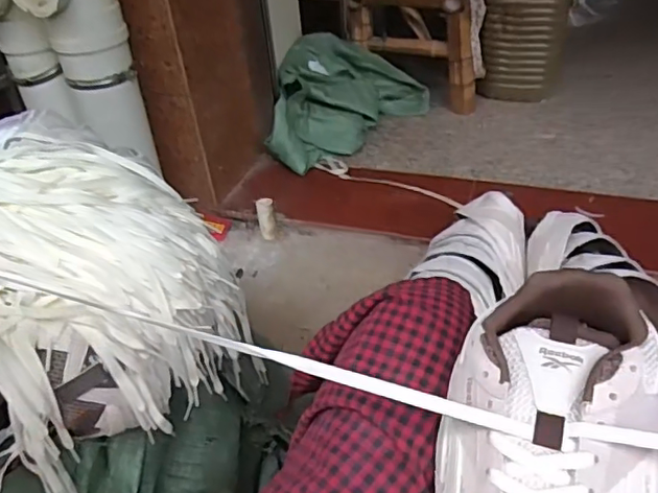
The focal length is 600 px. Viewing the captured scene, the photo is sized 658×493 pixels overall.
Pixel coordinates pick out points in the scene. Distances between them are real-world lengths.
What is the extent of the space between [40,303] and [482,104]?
3.920 ft

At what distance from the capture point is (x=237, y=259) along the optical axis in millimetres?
1118

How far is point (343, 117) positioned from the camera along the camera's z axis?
4.383 feet

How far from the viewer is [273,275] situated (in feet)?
3.63

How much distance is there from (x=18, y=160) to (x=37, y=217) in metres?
0.09

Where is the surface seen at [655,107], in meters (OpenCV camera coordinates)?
(0.723, -0.309, 1.326)

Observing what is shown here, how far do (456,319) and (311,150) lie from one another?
0.90 meters

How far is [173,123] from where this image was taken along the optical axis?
1095mm

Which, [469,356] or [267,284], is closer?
[469,356]

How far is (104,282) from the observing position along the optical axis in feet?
1.54

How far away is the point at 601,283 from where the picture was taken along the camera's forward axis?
38.9cm

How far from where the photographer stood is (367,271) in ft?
3.56

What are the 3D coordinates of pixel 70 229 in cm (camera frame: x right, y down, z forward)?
(-21.3, -1.4, 49.4)

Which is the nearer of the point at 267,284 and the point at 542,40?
the point at 267,284

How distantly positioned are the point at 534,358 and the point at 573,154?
38.29 inches

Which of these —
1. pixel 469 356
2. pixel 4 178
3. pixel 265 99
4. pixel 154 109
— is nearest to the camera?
pixel 469 356

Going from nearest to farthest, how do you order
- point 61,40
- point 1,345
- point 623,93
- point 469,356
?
point 469,356
point 1,345
point 61,40
point 623,93

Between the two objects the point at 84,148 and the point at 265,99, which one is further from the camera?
the point at 265,99

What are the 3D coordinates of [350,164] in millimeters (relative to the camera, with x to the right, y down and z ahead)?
(46, -175, 1277)

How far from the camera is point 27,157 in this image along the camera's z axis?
21.92 inches

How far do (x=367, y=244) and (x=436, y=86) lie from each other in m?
0.57

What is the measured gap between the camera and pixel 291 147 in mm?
1262

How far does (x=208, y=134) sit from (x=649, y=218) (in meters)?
0.80
